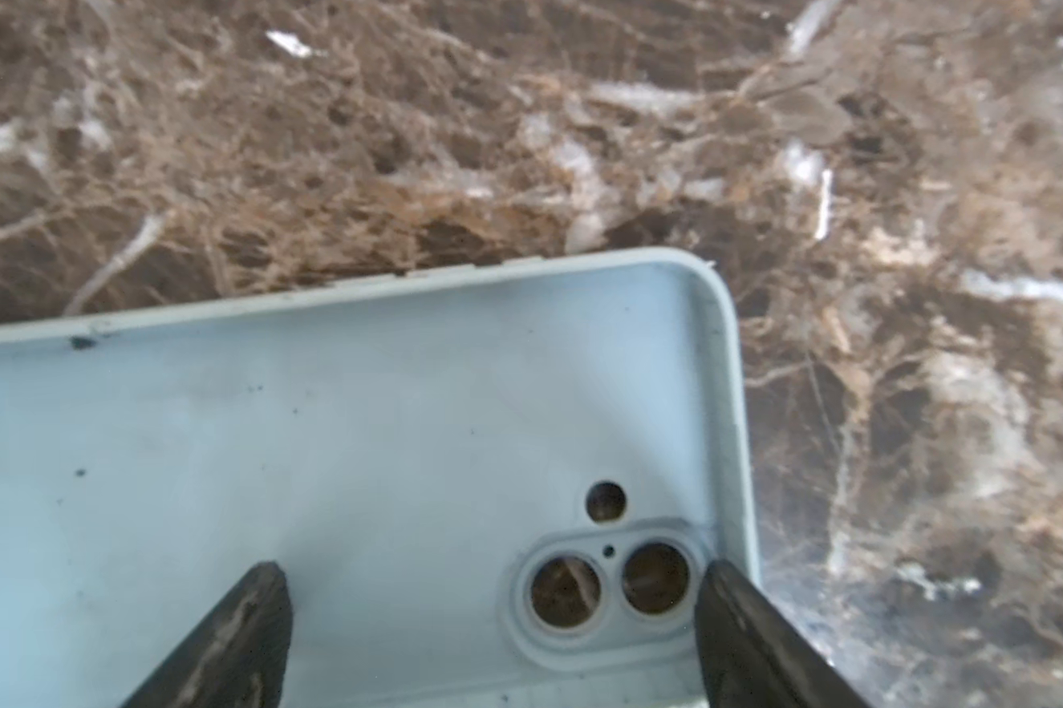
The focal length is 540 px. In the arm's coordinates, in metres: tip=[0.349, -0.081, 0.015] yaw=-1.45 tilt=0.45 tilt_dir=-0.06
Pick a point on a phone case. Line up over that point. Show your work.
Phone case: pixel (472, 441)
Going straight down, the gripper lands at: (481, 581)
Offset right in the picture ≈ -0.001 m
Offset up in the picture ≈ 0.024 m
Picture right, in the arm's axes = (cos(yaw), sin(yaw)) = (cos(-1.45), sin(-1.45)) = (0.121, -0.993)
Picture up, in the arm's axes = (-sin(yaw), cos(yaw)) = (0.993, 0.121)
Move = offset right × picture right + offset up × picture up = -0.001 × (0.121, -0.993) + 0.024 × (0.993, 0.121) = (0.024, 0.004) m
Target = tip + move = (0.349, -0.081) + (0.024, 0.004) = (0.373, -0.077) m
Length of the move = √(0.024² + 0.004²) = 0.024 m
Lined up to begin with (within 0.02 m)? 0.024 ≥ 0.02, so no
